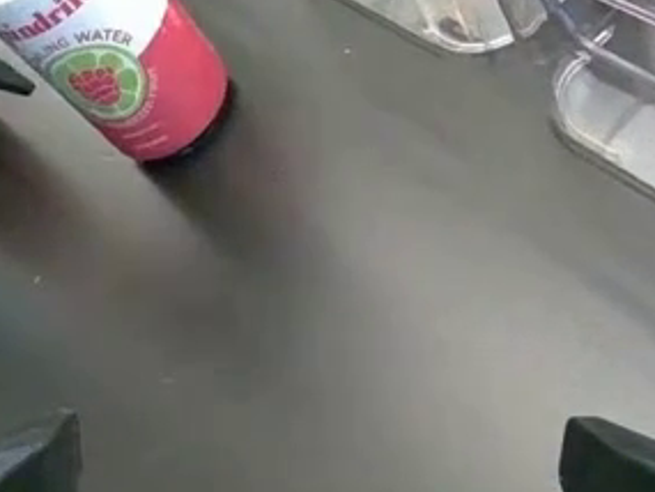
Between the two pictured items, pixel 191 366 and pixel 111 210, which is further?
pixel 111 210

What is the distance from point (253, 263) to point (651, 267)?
146 mm

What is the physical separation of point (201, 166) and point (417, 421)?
165 mm

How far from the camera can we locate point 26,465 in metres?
0.080

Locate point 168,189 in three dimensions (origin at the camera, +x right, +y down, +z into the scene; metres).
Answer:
(-0.076, -0.026, 0.348)

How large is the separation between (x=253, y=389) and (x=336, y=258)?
60 millimetres

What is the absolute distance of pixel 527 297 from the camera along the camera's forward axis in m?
0.253

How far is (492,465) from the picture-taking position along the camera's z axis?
9.07 inches

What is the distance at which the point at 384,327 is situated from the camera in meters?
0.268

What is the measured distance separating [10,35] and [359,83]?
0.476 feet

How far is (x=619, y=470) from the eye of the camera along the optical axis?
0.094 m

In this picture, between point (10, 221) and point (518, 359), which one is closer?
point (518, 359)

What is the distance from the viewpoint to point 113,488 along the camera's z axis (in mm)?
280

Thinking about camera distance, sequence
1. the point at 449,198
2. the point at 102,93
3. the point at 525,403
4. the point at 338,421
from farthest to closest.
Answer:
the point at 102,93, the point at 449,198, the point at 338,421, the point at 525,403

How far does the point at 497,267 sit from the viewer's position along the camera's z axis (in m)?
0.263

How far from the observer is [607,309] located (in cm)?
24.1

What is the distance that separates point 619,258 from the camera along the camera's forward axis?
0.814 feet

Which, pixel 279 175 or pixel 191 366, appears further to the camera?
pixel 279 175

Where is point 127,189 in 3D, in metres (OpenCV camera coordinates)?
(-0.099, -0.027, 0.360)

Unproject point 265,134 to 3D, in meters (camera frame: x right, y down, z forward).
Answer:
(-0.029, -0.050, 0.339)

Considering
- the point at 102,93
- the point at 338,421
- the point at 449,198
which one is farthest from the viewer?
the point at 102,93

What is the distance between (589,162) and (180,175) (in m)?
0.179

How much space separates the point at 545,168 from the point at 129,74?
169 mm
